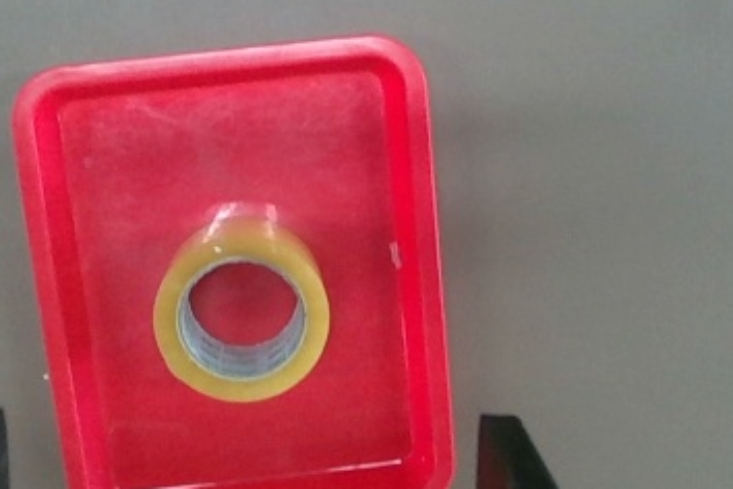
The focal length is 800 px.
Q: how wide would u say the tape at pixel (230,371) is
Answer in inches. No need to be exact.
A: 4 in
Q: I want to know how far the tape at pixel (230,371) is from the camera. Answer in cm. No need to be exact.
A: 52 cm
